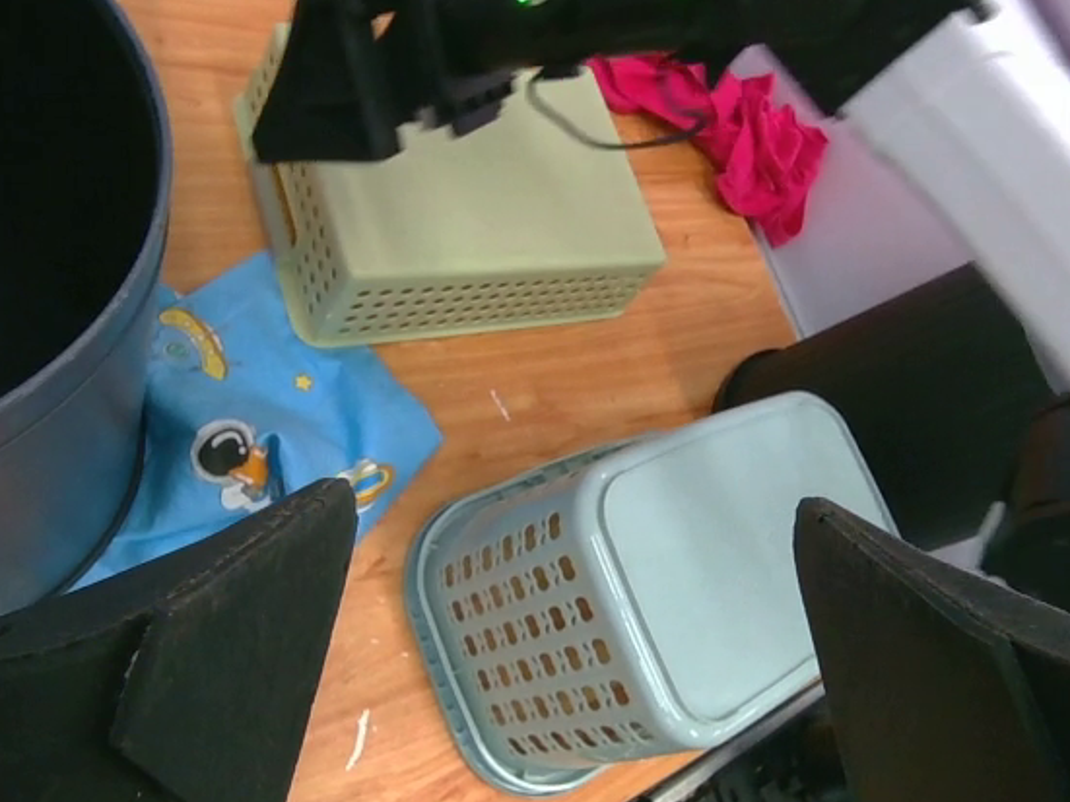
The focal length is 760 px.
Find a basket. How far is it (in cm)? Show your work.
Pixel: (604, 602)
Edge pixels: (614, 446), (704, 746)
Size in the image = √((704 - 614)² + (746 - 446)²) = 313 px
True size ≈ 15.3 cm
Distance = focal length × true size / size in the image = 760 × 15.3 / 313 = 37.2 cm
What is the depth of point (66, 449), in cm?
24.9
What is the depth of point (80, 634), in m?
0.075
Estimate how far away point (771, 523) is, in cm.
43.6
